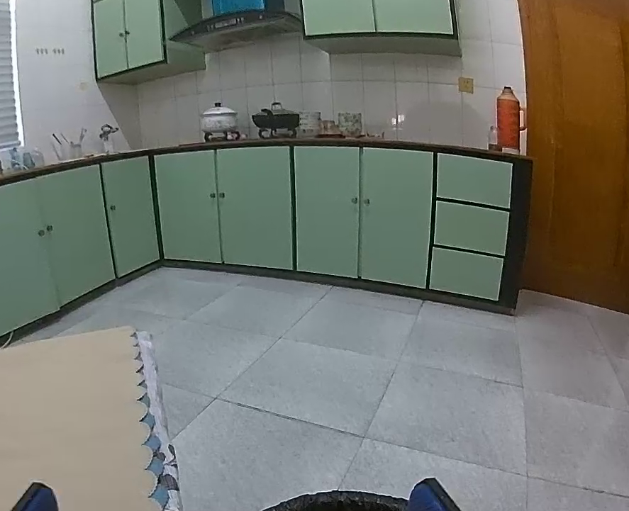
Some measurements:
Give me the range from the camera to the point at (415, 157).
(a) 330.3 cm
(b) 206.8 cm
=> b
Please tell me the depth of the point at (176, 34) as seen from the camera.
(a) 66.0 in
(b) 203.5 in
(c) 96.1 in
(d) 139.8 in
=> c
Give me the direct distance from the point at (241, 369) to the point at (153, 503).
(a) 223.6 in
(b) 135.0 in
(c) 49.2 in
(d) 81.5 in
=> c
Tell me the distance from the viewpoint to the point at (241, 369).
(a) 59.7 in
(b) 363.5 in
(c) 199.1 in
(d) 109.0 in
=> a
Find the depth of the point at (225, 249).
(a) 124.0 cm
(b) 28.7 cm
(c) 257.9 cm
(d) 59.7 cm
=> c
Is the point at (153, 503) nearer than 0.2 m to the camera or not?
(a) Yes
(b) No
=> b
